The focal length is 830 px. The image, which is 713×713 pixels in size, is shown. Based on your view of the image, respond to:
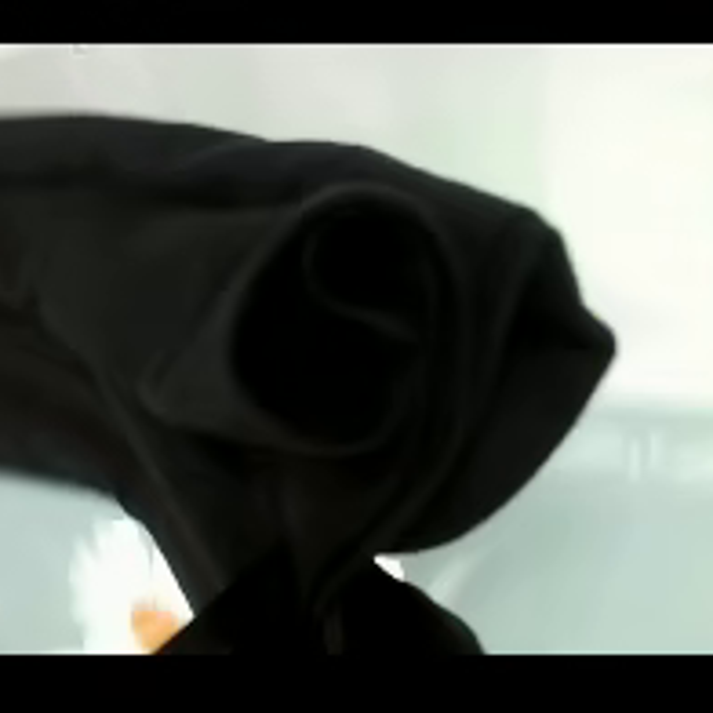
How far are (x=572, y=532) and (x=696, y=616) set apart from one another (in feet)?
0.137

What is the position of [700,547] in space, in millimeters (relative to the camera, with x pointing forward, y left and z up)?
(246, -99, -56)

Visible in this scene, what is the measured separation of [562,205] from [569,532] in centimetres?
10.3

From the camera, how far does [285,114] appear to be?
25.9 centimetres

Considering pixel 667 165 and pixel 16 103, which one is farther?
pixel 16 103

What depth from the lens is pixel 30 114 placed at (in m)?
0.303

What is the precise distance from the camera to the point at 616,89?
0.692ft

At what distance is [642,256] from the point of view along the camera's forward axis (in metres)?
0.225

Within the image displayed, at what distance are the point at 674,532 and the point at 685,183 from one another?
0.101 m

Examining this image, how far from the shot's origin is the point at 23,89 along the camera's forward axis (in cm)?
30.3

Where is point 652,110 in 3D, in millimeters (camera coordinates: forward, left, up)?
(209, -71, 59)

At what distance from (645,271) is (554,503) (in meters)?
0.080

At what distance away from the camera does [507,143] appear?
23.0cm

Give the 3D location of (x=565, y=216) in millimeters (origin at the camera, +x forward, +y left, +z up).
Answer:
(230, -56, 38)

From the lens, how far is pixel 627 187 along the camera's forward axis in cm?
22.0

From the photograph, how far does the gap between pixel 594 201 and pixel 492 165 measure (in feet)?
0.095

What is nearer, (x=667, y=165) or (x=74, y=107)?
(x=667, y=165)

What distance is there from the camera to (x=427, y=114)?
0.778ft

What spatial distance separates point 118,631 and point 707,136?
33.6cm

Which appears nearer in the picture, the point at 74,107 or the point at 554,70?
the point at 554,70

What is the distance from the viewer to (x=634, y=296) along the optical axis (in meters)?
0.230
